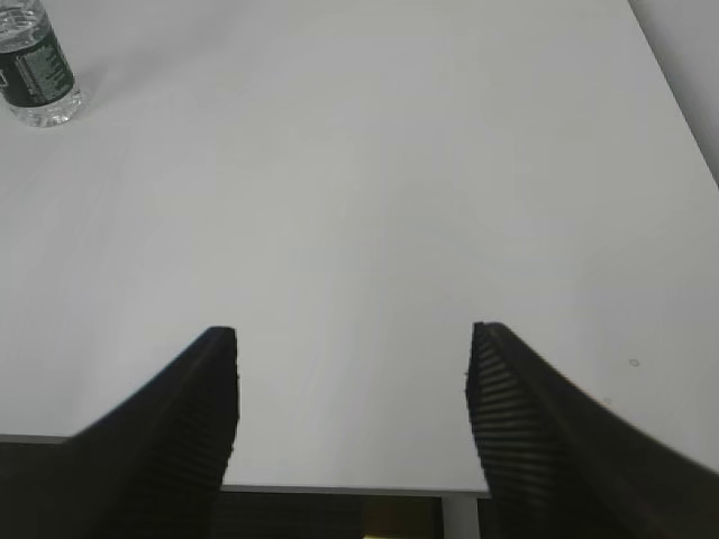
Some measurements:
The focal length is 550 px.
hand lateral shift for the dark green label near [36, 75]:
22.4 cm left
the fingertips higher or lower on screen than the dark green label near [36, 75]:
lower
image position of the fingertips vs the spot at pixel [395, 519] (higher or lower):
higher
